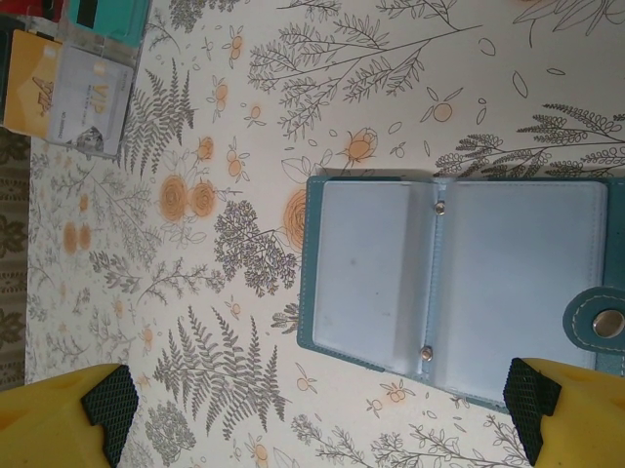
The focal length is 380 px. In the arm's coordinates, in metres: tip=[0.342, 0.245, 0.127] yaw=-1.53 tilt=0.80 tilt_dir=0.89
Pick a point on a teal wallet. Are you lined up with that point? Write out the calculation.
Teal wallet: pixel (459, 274)
Spot straight below the gripper: (455, 319)
Offset right in the picture ≈ 0.003 m
Offset up in the picture ≈ 0.021 m
Picture right, in the arm's axes = (cos(yaw), sin(yaw)) = (cos(-1.53), sin(-1.53)) = (0.041, -0.999)
Picture up, in the arm's axes = (-sin(yaw), cos(yaw)) = (0.999, 0.041)
Move = offset right × picture right + offset up × picture up = 0.003 × (0.041, -0.999) + 0.021 × (0.999, 0.041) = (0.021, -0.002) m
Target = tip + move = (0.342, 0.245) + (0.021, -0.002) = (0.363, 0.243) m
Distance to move = √(0.021² + (-0.002)²) = 0.021 m
Lined up (within 0.02 m)? 0.021 ≥ 0.02, so no
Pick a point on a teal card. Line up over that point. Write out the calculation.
Teal card: pixel (108, 15)
Spot straight below the gripper: (455, 319)
Offset right in the picture ≈ -0.280 m
Offset up in the picture ≈ 0.247 m
Picture right, in the arm's axes = (cos(yaw), sin(yaw)) = (cos(-1.53), sin(-1.53)) = (0.041, -0.999)
Picture up, in the arm's axes = (-sin(yaw), cos(yaw)) = (0.999, 0.041)
Move = offset right × picture right + offset up × picture up = -0.280 × (0.041, -0.999) + 0.247 × (0.999, 0.041) = (0.235, 0.290) m
Target = tip + move = (0.342, 0.245) + (0.235, 0.290) = (0.577, 0.535) m
Distance to move = √(0.235² + 0.290²) = 0.373 m
Lined up to begin with (within 0.02 m)? 0.373 ≥ 0.02, so no
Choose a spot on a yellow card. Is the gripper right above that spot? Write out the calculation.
Yellow card: pixel (29, 82)
Spot straight below the gripper: (455, 319)
Offset right in the picture ≈ -0.339 m
Offset up in the picture ≈ 0.189 m
Picture right, in the arm's axes = (cos(yaw), sin(yaw)) = (cos(-1.53), sin(-1.53)) = (0.041, -0.999)
Picture up, in the arm's axes = (-sin(yaw), cos(yaw)) = (0.999, 0.041)
Move = offset right × picture right + offset up × picture up = -0.339 × (0.041, -0.999) + 0.189 × (0.999, 0.041) = (0.175, 0.346) m
Target = tip + move = (0.342, 0.245) + (0.175, 0.346) = (0.517, 0.591) m
Distance to move = √(0.175² + 0.346²) = 0.388 m
Lined up (within 0.02 m)? 0.388 ≥ 0.02, so no
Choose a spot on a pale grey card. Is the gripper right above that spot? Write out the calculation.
Pale grey card: pixel (93, 102)
Spot straight below the gripper: (455, 319)
Offset right in the picture ≈ -0.316 m
Offset up in the picture ≈ 0.178 m
Picture right, in the arm's axes = (cos(yaw), sin(yaw)) = (cos(-1.53), sin(-1.53)) = (0.041, -0.999)
Picture up, in the arm's axes = (-sin(yaw), cos(yaw)) = (0.999, 0.041)
Move = offset right × picture right + offset up × picture up = -0.316 × (0.041, -0.999) + 0.178 × (0.999, 0.041) = (0.165, 0.323) m
Target = tip + move = (0.342, 0.245) + (0.165, 0.323) = (0.507, 0.568) m
Distance to move = √(0.165² + 0.323²) = 0.363 m
Lined up (within 0.02 m)? 0.363 ≥ 0.02, so no
